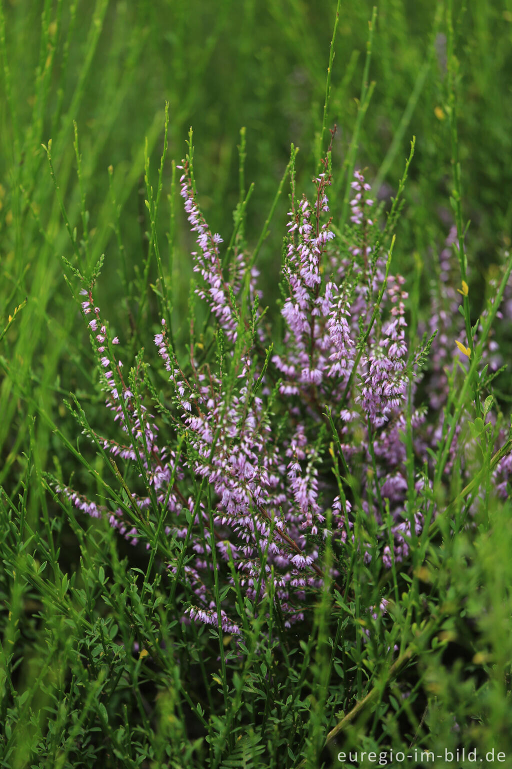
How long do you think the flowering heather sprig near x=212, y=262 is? roughly 90 mm
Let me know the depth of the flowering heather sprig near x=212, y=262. roughly 379 mm
